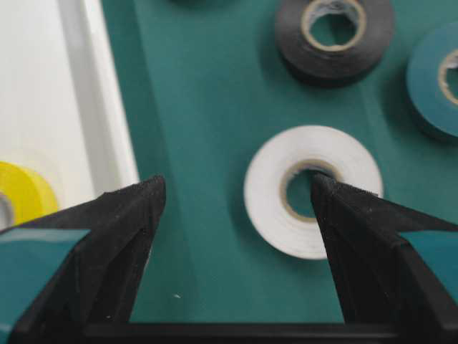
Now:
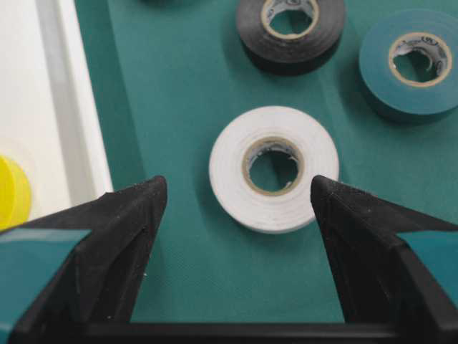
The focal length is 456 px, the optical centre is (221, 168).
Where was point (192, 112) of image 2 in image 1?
[226, 125]
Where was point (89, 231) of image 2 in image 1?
on the gripper
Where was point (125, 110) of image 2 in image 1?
[155, 121]
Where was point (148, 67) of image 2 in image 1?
[179, 74]
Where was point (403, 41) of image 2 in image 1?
[456, 57]
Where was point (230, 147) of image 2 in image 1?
[267, 169]
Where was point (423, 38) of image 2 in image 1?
out of view
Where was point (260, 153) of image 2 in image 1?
[298, 176]
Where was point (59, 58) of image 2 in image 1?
[85, 62]
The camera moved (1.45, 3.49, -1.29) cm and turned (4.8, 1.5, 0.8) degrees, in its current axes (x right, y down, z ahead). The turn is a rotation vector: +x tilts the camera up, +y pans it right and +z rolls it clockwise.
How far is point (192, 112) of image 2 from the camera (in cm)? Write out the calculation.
Same point in image 1: (226, 125)
Lens distortion: small
Corrected for the turn = (226, 125) rotated by (-4.8, -1.5, -0.8) degrees = (214, 163)
Parallax in y = 163 − 112 = 51 px
Pixels from centre = 163 − 168 = -5 px
Depth = (focal length × move down − pixels from centre × move ahead) / parallax = (456 × 3.49 − (-5) × (-1.29)) / 51 = (1591.44 − 6.45) / 51 = 1584.99 / 51 = 31.1 cm
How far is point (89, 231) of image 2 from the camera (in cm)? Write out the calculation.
Same point in image 1: it moves with the camera, so can't triangulate
Depth ≈ 10.4 cm
